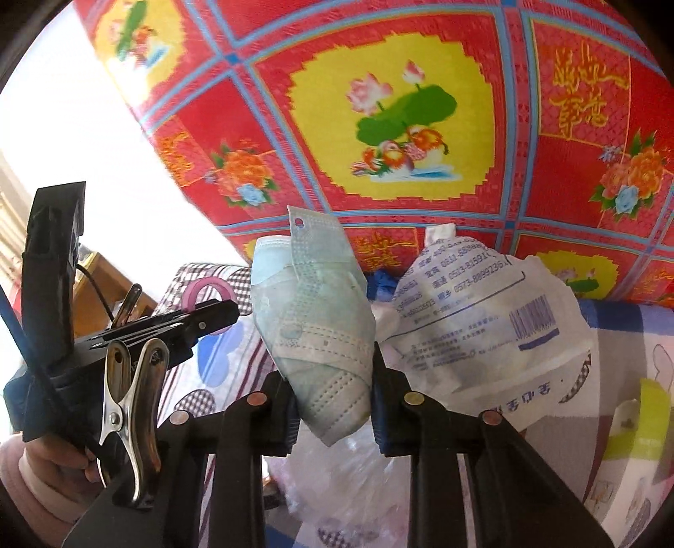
> Give the depth of the crumpled face mask at pixel column 314, row 329 relative to the camera. Report lengths in millimeters. Leave out the unit.
97
> What is the distance between the camera and the surface at column 220, row 340 (millimeters)? Leave out the unit.
278
> Compute the depth of the surface at column 269, row 438 in camera coordinates. Report lengths in millimeters. Leave out the unit.
66
> Find the distance between the surface at column 292, row 460 and the camera. Report lengths in millimeters. Leave out the unit.
145
> The surface at column 467, row 216 is how far from the camera (millimeters)? Leave out the unit.
137
> Please tell me the depth of the surface at column 238, row 81 as seen from the camera. Report lengths in millimeters. Leave out the unit.
96
> Tell me the distance between the camera and the surface at column 337, row 109. Report lengths in millimeters. Leave out the unit.
104
> From this vantage point, how far off is the surface at column 277, row 390 (millimeters)? Leave out the unit.
87
